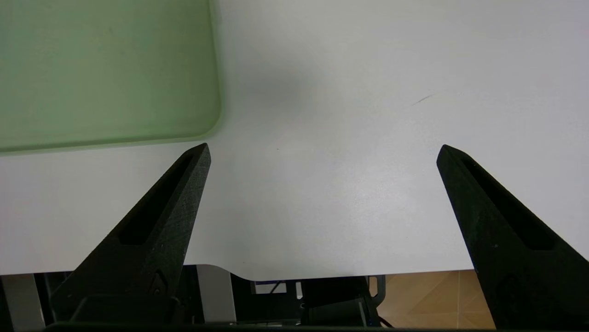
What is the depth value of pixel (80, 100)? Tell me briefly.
Seen from the camera, pixel (80, 100) lies at a depth of 30.9 centimetres.
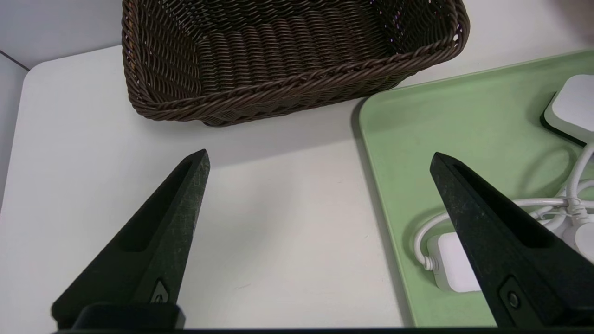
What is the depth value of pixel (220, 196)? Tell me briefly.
Seen from the camera, pixel (220, 196) lies at a depth of 32.4 centimetres.
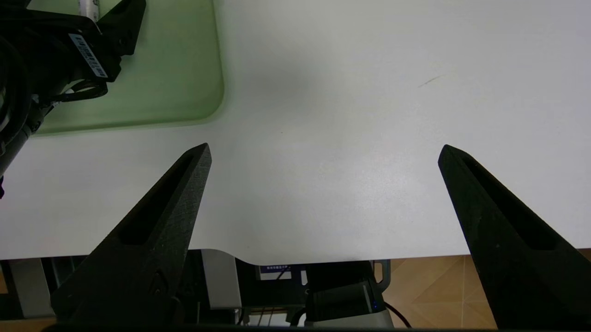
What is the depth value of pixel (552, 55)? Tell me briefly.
Seen from the camera, pixel (552, 55) lies at a depth of 28.5 centimetres.
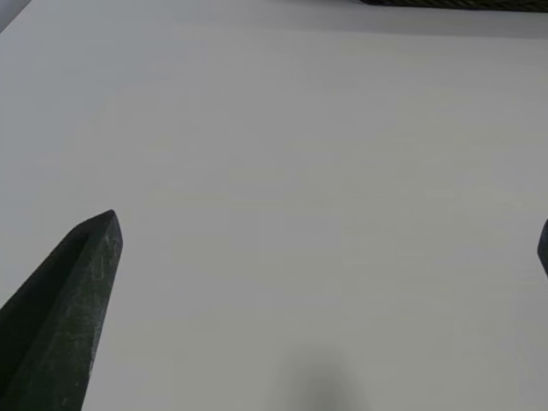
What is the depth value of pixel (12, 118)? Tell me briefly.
Seen from the camera, pixel (12, 118) lies at a depth of 32.7 centimetres.
